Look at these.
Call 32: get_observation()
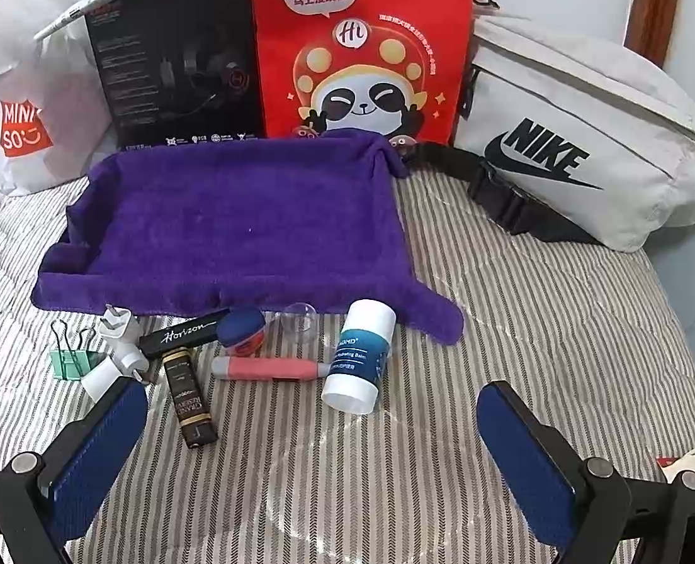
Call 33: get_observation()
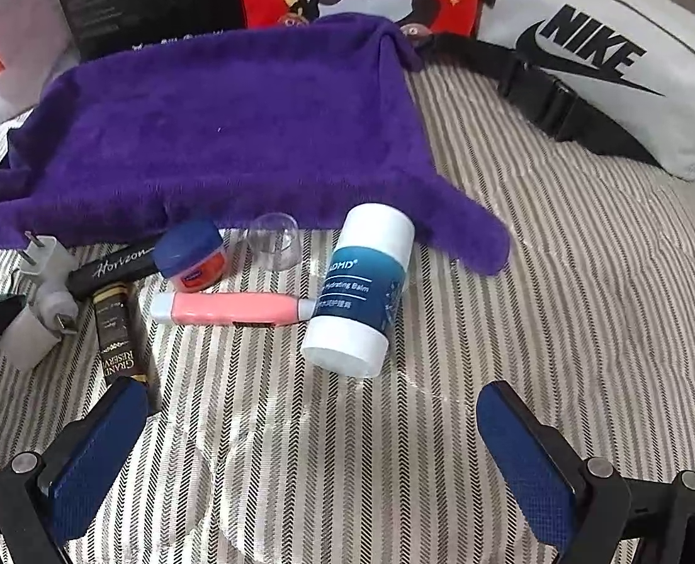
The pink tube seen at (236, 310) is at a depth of 18.0 cm.
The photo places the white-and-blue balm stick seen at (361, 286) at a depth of 16.0 cm.
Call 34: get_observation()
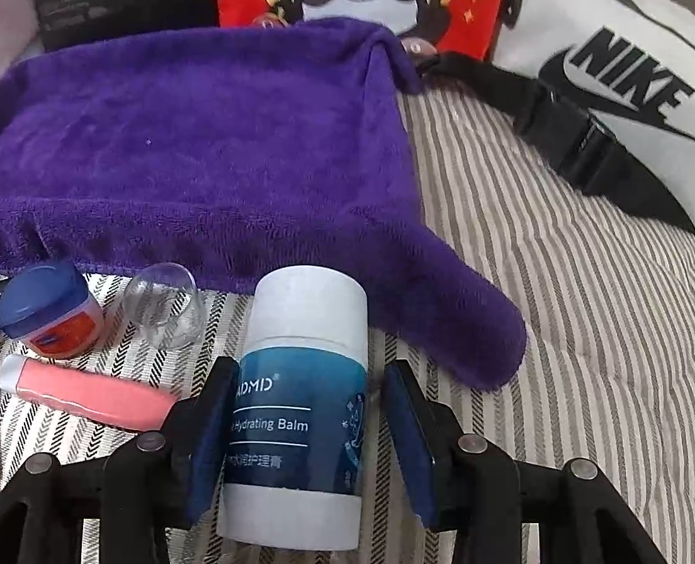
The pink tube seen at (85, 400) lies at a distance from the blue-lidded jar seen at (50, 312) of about 3.1 cm.
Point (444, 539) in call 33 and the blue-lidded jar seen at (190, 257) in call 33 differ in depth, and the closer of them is point (444, 539) in call 33.
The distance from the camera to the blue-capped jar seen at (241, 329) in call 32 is 25.8 cm.
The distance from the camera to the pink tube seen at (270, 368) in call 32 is 26.6 cm.
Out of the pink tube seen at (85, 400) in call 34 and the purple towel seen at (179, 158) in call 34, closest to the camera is the pink tube.
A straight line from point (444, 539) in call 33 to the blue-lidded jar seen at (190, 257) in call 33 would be 17.1 cm long.
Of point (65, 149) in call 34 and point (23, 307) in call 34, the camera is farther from point (65, 149) in call 34.
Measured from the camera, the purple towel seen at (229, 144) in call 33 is 24.9 cm away.
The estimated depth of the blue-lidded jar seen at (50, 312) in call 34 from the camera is 9.5 cm.
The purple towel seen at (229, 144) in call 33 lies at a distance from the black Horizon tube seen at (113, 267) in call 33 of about 11.8 cm.
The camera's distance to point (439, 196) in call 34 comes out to 18.9 cm.
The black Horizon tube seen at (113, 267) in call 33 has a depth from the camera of 19.0 cm.
